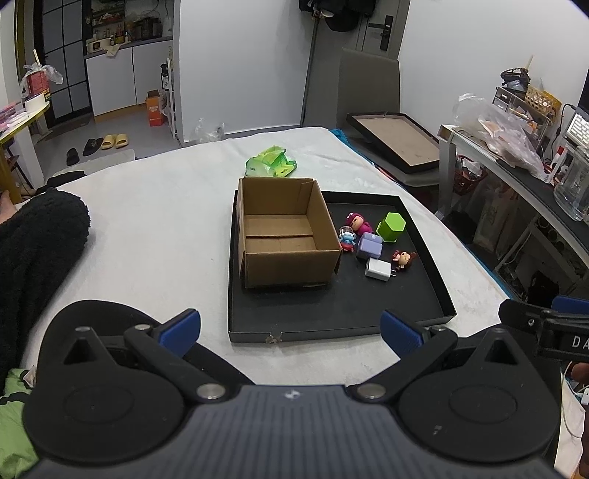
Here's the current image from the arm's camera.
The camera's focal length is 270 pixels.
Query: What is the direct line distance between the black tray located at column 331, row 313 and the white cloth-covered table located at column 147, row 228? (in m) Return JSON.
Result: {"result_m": 0.412}
